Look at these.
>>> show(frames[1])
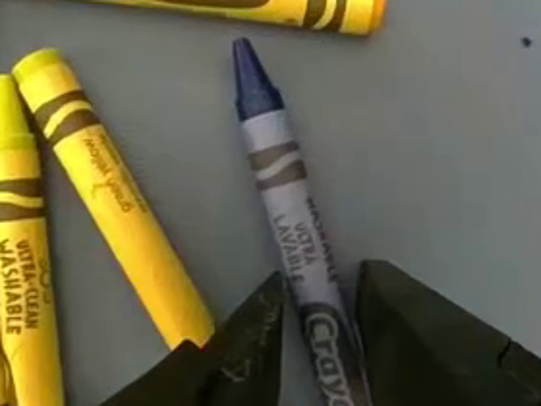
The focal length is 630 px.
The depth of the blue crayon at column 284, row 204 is 4.0 inches.
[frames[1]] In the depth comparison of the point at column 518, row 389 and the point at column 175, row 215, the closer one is the point at column 518, row 389.
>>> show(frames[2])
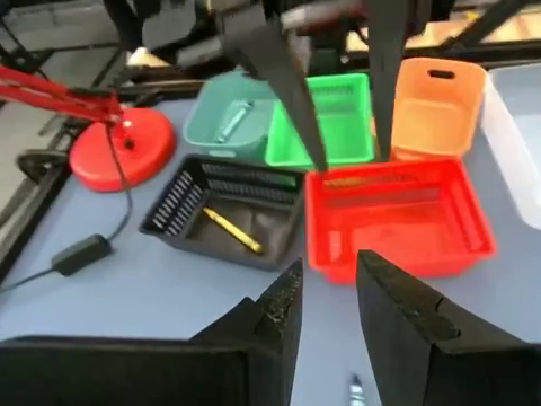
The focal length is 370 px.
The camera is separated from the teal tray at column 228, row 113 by 21.2 inches.
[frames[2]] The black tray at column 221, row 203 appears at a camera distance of 17.4 inches.
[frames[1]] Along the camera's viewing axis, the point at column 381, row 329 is 3.5 inches out.
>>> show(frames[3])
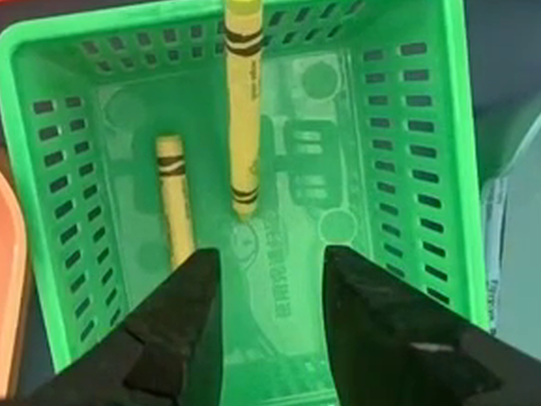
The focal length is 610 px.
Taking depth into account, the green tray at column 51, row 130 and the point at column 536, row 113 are 4.9 inches apart.
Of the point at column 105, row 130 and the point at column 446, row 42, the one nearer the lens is the point at column 446, row 42.
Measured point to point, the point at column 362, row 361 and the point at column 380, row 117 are 4.7 inches apart.
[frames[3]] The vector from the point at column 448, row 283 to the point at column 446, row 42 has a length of 2.6 inches.
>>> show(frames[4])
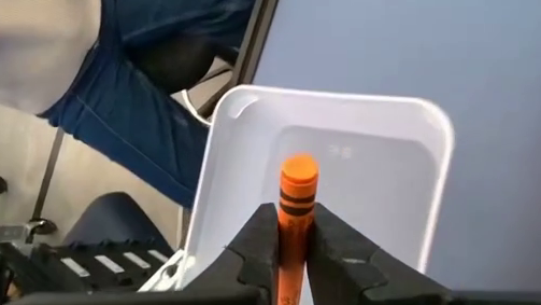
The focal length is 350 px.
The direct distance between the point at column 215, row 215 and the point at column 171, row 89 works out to 21.6 inches.
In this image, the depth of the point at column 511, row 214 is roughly 7.3 inches.
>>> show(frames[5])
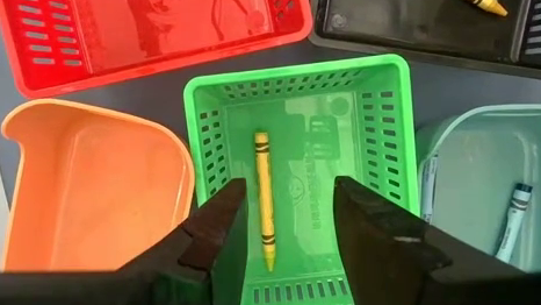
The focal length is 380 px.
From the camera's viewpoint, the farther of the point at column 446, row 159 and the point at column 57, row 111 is the point at column 446, row 159.
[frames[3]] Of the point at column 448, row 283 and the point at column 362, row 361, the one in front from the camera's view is the point at column 362, row 361.
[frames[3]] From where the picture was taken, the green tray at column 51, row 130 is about 6.2 inches away.
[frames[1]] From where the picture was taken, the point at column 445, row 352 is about 2.8 inches away.
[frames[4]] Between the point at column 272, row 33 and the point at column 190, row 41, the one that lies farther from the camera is the point at column 190, row 41.
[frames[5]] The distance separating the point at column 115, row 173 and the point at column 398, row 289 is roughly 8.4 inches.
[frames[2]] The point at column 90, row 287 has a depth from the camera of 16.1 inches.
